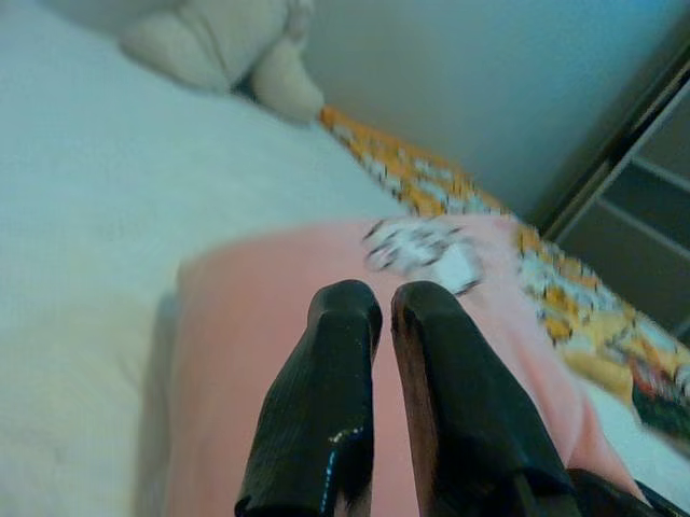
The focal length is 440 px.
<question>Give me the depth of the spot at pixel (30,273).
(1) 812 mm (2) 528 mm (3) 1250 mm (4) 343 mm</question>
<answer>4</answer>
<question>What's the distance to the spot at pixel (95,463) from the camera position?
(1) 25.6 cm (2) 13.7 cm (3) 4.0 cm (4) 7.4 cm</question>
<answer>1</answer>
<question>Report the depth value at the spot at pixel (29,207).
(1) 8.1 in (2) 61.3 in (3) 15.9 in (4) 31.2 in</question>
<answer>3</answer>
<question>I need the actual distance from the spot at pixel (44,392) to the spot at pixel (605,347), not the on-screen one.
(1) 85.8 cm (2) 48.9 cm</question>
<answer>1</answer>
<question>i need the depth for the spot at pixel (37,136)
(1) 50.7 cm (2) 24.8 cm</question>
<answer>1</answer>
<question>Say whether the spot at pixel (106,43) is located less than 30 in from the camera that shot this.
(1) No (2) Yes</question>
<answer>1</answer>
